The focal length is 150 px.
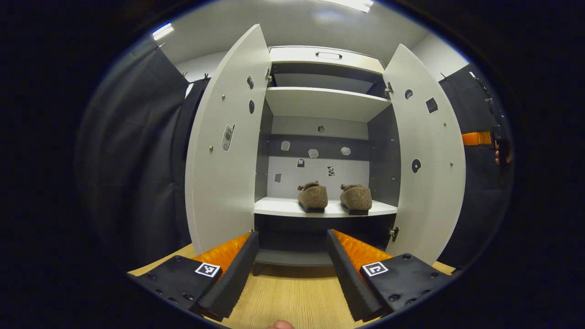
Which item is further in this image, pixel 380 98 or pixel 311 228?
pixel 311 228

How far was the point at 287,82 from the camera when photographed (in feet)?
1.958

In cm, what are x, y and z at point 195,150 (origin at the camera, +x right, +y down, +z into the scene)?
(-12.5, -2.3, 16.3)

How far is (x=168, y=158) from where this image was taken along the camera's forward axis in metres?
0.724

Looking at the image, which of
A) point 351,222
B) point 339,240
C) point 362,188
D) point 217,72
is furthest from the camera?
point 351,222

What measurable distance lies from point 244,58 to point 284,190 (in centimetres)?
60.4

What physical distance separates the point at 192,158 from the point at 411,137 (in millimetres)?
546

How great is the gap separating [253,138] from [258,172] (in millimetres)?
162

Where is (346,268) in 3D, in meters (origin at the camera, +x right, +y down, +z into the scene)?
(0.040, 0.083, 0.073)

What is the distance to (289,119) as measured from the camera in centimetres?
69.0

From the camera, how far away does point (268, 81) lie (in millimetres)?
464

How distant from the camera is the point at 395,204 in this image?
0.414 metres

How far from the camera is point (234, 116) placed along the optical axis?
0.863ft

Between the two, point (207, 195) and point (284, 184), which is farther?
point (284, 184)

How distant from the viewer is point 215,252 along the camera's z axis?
90 mm

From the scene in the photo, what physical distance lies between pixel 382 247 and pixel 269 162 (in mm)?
664

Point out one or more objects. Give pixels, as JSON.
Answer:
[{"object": "white ceiling", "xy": [320, 23]}, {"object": "light wooden floor", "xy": [292, 297]}]

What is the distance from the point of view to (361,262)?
75 mm
